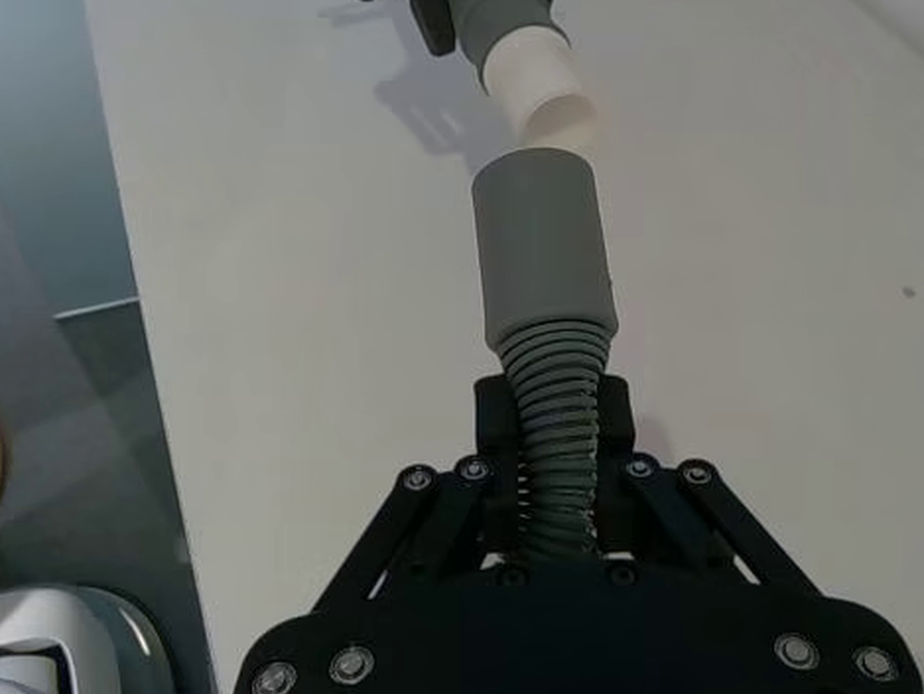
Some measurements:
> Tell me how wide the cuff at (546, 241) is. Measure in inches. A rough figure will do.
1 inch.
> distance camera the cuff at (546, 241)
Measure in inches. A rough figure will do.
7 inches.
